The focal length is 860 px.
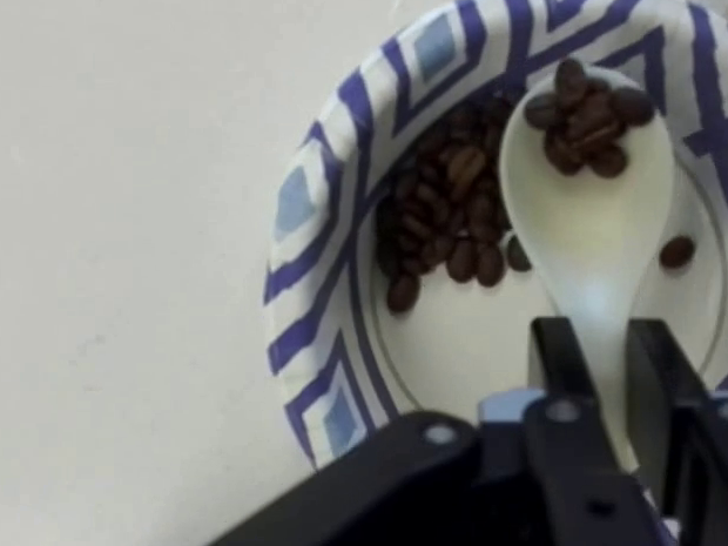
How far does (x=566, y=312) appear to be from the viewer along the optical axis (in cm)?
18.0

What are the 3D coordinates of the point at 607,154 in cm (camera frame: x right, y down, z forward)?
(5.4, -2.6, 18.7)

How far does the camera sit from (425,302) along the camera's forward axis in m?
0.229

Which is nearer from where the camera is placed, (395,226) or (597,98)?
(597,98)

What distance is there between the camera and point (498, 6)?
0.638 feet

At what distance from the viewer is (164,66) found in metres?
0.224

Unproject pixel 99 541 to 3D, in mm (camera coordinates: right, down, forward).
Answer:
(-67, 69, 226)

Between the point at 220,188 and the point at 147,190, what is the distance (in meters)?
0.018

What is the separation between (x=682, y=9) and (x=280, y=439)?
147 millimetres

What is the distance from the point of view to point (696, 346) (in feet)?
0.769

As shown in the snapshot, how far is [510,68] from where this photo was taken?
21.0 cm

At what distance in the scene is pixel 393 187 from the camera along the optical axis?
0.217m

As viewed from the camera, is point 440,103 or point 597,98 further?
point 440,103

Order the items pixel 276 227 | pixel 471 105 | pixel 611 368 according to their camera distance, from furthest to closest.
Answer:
pixel 471 105
pixel 276 227
pixel 611 368

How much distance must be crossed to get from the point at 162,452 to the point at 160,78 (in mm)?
96

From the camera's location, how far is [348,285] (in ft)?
0.702

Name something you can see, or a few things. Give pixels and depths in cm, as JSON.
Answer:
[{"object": "pale cream spoon", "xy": [592, 217], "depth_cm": 18.6}]

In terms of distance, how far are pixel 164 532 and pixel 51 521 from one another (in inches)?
1.10
